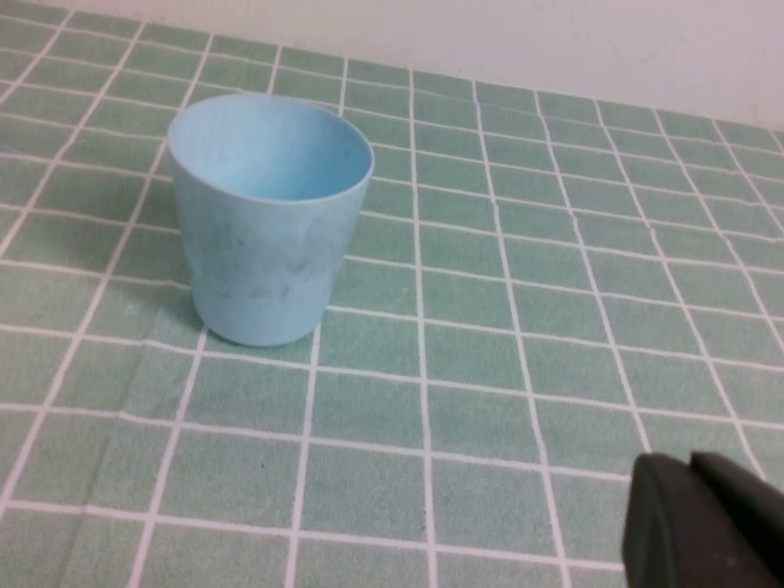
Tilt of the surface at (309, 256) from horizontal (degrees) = 83
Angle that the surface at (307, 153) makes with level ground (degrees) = 87
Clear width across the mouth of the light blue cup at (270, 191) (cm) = 7.7
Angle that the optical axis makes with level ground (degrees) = 39
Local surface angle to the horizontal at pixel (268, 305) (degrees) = 79
